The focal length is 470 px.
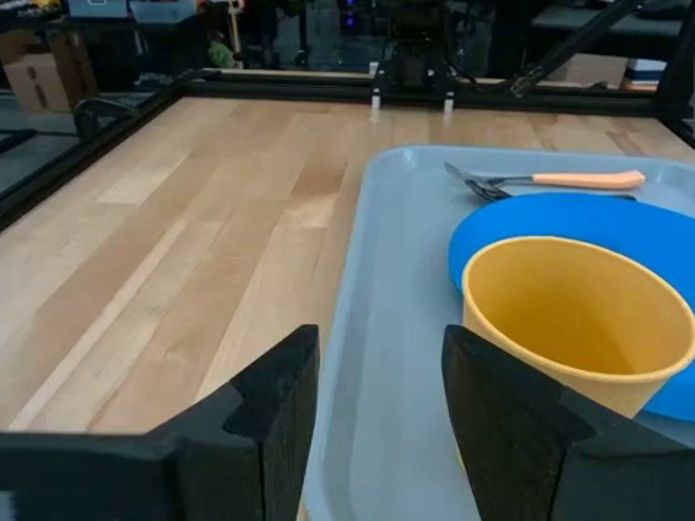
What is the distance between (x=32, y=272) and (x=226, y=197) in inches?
7.05

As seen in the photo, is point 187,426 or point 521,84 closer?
point 187,426

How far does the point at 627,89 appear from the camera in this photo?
0.75 meters

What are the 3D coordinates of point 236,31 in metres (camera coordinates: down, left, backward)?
(-1.356, 0.658, -2.753)

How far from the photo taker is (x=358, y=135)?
604mm

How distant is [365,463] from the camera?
0.23 meters

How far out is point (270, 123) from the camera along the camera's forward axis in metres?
0.64

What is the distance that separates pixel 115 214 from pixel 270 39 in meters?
2.85

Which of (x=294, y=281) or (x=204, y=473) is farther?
(x=294, y=281)

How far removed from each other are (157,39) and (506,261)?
274.5 cm

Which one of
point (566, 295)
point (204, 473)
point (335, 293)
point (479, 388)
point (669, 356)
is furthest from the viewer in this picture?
point (335, 293)

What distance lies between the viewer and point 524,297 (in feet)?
0.70

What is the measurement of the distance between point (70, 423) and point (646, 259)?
418mm

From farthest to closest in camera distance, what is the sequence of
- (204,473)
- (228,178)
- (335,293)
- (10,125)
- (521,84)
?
(10,125), (521,84), (228,178), (335,293), (204,473)

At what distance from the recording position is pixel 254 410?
2.63 inches

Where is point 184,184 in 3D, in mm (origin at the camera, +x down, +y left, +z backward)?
(-80, 171, -487)

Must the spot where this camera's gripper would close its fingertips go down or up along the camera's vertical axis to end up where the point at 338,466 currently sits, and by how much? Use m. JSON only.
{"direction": "down", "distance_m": 0.074}

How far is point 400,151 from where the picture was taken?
50.7 cm

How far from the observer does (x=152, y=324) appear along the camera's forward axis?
0.31 metres

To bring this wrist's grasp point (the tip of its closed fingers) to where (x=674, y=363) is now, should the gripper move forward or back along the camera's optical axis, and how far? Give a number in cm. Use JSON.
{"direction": "forward", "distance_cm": 4.4}

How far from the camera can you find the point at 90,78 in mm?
3745

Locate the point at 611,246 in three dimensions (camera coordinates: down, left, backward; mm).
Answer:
(-11, -218, -390)

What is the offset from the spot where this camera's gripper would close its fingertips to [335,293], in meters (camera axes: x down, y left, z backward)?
(0.004, 0.017, -0.233)

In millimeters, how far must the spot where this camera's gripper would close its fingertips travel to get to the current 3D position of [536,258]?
124

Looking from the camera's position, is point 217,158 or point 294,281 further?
point 217,158

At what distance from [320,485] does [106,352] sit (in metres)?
0.17

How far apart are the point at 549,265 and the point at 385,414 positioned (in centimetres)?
11.6
